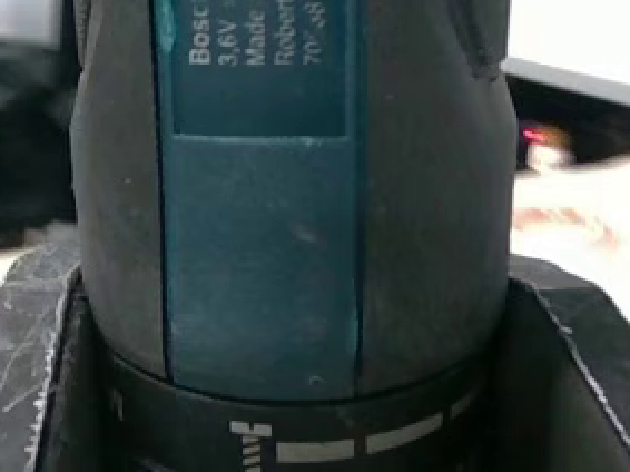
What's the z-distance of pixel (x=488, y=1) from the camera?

roughly 6.6 centimeters

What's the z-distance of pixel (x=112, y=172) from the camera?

roughly 6.7 centimeters

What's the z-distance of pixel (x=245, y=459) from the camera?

roughly 7.2 centimeters

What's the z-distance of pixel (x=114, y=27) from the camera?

roughly 6.3 centimeters

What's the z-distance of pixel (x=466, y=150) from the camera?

roughly 6.7 centimeters

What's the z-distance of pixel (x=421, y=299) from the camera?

roughly 7.0 centimeters

